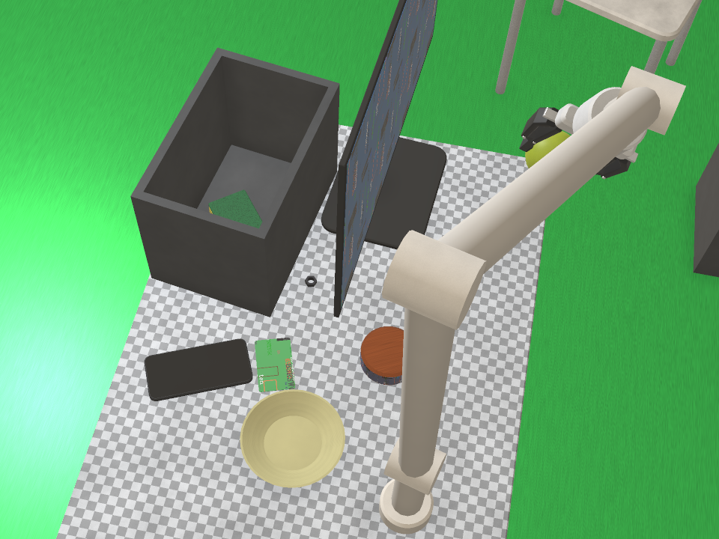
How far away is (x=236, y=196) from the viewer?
1.67 m

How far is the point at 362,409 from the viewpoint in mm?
1526

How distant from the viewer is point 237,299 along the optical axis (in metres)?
1.59

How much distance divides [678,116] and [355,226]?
186.3 cm

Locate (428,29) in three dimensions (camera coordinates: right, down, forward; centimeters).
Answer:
(11.5, -39.9, 172.7)

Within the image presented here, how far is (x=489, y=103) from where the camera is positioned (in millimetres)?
3007

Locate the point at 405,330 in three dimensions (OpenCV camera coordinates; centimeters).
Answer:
(3.8, 5.1, 86.1)

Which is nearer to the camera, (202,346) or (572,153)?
(572,153)

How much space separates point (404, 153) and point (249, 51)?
144.4cm

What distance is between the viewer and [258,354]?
156.7 centimetres

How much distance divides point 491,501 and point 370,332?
0.30 m

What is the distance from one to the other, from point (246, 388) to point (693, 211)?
1.72 metres

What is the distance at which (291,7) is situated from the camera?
3180 mm

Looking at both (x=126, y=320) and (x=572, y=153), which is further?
(x=126, y=320)

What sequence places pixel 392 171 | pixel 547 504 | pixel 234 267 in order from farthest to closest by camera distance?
pixel 547 504 → pixel 392 171 → pixel 234 267

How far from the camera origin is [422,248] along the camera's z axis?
0.76m

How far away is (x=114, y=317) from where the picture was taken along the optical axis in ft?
8.52

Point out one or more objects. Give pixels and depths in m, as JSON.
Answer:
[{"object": "plate", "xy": [292, 438], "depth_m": 1.495}, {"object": "phone", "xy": [198, 370], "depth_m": 1.541}]
